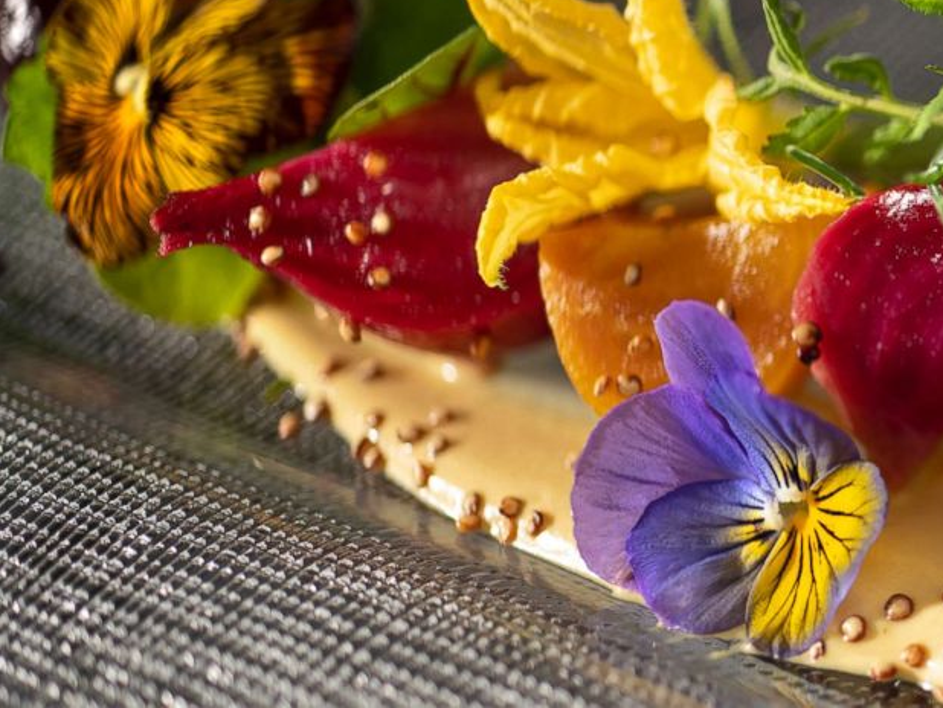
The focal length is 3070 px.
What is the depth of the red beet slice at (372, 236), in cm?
27.4
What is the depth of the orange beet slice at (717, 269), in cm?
26.7
